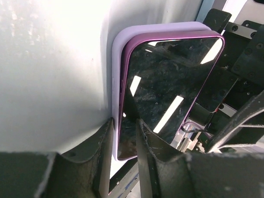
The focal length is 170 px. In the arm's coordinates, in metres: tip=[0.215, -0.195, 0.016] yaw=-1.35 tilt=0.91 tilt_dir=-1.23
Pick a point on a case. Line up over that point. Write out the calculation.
Case: at (116, 75)
Where the gripper would land: (123, 122)
Offset right in the picture ≈ 0.001 m
Offset up in the picture ≈ 0.049 m
Picture right, in the arm's axes = (cos(yaw), sin(yaw)) = (cos(-1.35), sin(-1.35)) = (0.219, -0.976)
Picture up, in the arm's axes = (-sin(yaw), cos(yaw)) = (0.976, 0.219)
Move = offset right × picture right + offset up × picture up = 0.001 × (0.219, -0.976) + 0.049 × (0.976, 0.219) = (0.048, 0.010) m
New position = tip + move = (0.215, -0.195) + (0.048, 0.010) = (0.263, -0.185) m
Length of the move = √(0.048² + 0.010²) = 0.049 m
Lined up to begin with (within 0.02 m)? 0.049 ≥ 0.02, so no
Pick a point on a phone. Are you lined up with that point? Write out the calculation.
Phone: at (168, 79)
Where the gripper would land: (123, 122)
Offset right in the picture ≈ 0.034 m
Offset up in the picture ≈ 0.036 m
Picture right, in the arm's axes = (cos(yaw), sin(yaw)) = (cos(-1.35), sin(-1.35)) = (0.219, -0.976)
Picture up, in the arm's axes = (-sin(yaw), cos(yaw)) = (0.976, 0.219)
Move = offset right × picture right + offset up × picture up = 0.034 × (0.219, -0.976) + 0.036 × (0.976, 0.219) = (0.043, -0.025) m
New position = tip + move = (0.215, -0.195) + (0.043, -0.025) = (0.258, -0.220) m
Length of the move = √(0.043² + (-0.025)²) = 0.050 m
Lined up (within 0.02 m)? 0.050 ≥ 0.02, so no
